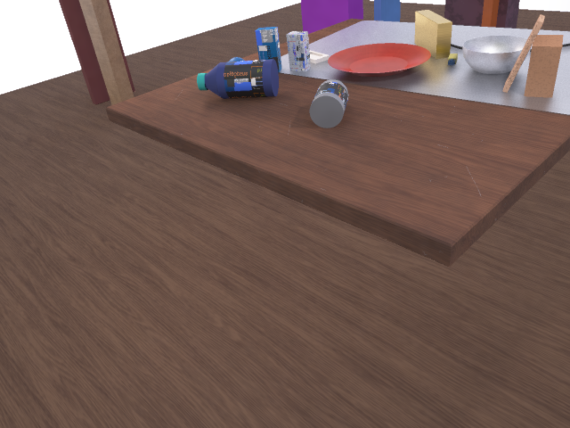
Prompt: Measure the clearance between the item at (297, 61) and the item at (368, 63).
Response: Roughly 37 mm

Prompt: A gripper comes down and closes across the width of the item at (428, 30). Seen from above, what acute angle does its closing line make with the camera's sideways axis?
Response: Roughly 2°

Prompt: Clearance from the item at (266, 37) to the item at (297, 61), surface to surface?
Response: Roughly 20 mm

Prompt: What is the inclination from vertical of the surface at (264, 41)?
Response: Roughly 0°

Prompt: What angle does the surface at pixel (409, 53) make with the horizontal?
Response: Roughly 21°

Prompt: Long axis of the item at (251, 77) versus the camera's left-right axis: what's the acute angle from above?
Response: Roughly 10°

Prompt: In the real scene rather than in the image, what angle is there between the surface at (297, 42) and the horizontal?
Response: Roughly 90°

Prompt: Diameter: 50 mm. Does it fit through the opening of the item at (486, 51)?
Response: Yes

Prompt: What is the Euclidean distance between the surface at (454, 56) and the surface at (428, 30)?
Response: Roughly 90 mm

